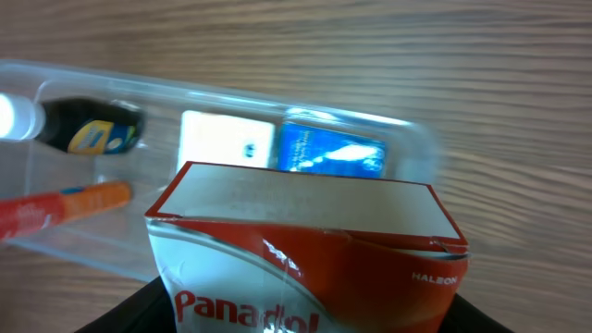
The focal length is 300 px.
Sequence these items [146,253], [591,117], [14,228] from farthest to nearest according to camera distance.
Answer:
[146,253] → [591,117] → [14,228]

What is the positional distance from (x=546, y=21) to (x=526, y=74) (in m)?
0.044

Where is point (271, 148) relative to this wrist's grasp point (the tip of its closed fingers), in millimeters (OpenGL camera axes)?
(-17, 48, -147)

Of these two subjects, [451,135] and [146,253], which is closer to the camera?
[451,135]

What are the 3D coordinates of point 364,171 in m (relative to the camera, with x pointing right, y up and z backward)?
(0.056, -0.005, -0.236)

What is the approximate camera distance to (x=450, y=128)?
0.849 feet

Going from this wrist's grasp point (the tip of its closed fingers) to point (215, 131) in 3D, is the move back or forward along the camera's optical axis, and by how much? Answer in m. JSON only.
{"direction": "forward", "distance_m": 0.154}

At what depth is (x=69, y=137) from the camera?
234 mm

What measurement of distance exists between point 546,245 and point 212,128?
297 millimetres

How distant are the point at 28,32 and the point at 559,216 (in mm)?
548

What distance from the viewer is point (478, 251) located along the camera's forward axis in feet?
0.850

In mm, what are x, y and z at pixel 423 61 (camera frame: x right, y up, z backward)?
(113, 90, -260)

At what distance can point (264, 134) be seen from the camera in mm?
240

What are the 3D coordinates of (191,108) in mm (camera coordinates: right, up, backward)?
(-101, 56, -296)

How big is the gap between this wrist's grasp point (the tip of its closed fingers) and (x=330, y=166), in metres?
0.151

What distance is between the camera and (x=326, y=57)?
0.897 feet

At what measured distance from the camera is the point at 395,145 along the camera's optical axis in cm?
26.7

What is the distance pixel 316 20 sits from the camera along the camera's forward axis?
27.3 centimetres

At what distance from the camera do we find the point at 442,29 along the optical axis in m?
0.256

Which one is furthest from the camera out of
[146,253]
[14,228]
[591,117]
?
[146,253]

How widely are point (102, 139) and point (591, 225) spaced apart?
0.417 metres

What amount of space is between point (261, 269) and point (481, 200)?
258 mm

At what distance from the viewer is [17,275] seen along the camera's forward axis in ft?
1.118

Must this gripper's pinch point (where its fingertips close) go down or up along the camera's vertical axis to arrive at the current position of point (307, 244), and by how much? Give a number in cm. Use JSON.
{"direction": "up", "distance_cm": 1.9}

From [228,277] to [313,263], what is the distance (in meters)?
0.018

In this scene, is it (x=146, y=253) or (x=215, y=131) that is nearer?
(x=215, y=131)

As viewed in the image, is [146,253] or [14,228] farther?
[146,253]
